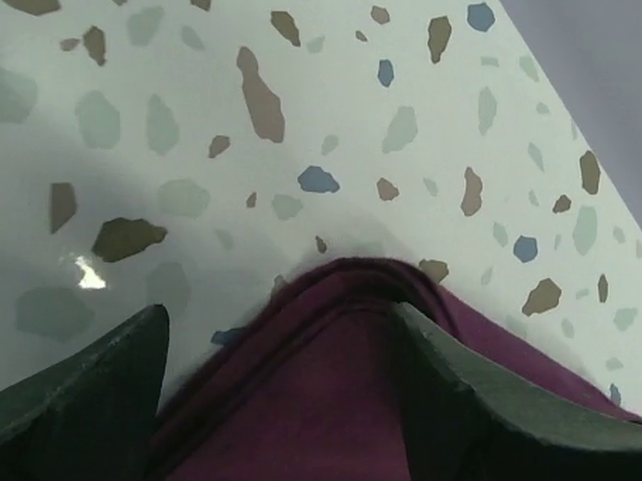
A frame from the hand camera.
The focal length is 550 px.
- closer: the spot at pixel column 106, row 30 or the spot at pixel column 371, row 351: the spot at pixel column 106, row 30
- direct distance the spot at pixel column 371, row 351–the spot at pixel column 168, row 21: 0.125 metres
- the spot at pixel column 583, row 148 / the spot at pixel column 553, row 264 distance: 0.058 metres
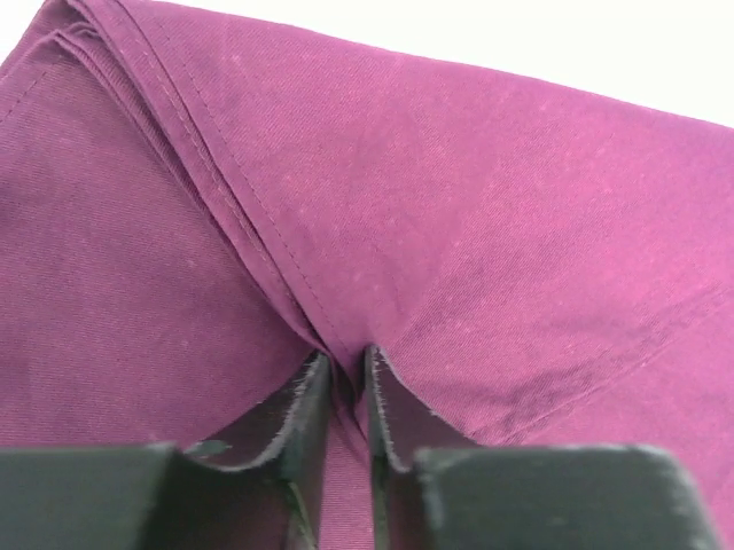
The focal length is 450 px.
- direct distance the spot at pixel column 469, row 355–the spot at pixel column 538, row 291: 0.035 metres
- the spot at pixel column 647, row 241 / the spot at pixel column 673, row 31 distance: 0.094 metres
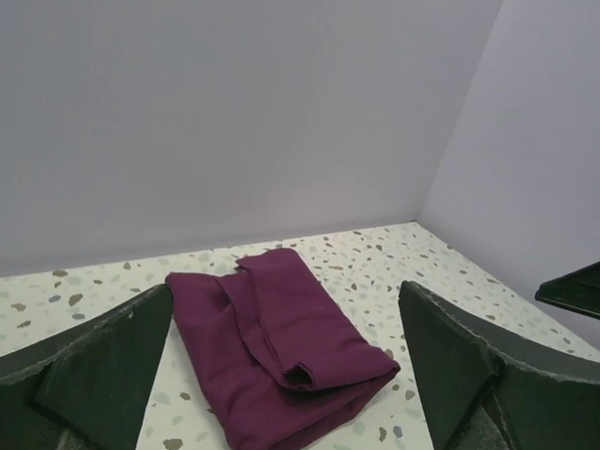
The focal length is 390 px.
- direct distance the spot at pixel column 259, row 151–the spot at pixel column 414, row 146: 0.405 metres
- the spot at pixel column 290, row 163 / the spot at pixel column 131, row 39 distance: 0.339 metres
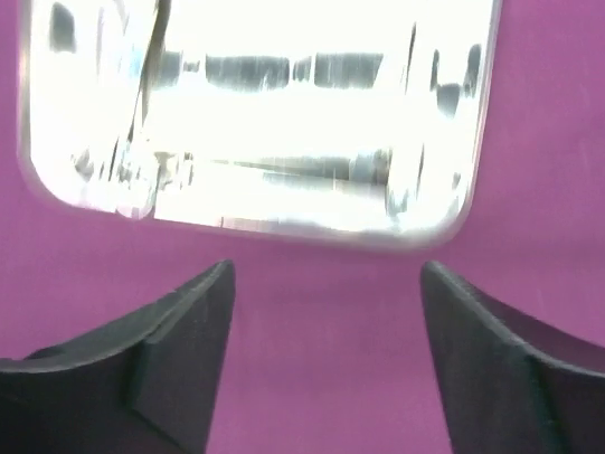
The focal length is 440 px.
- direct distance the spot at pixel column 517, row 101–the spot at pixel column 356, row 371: 0.168 metres
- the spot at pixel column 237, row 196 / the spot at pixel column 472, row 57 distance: 0.141 metres
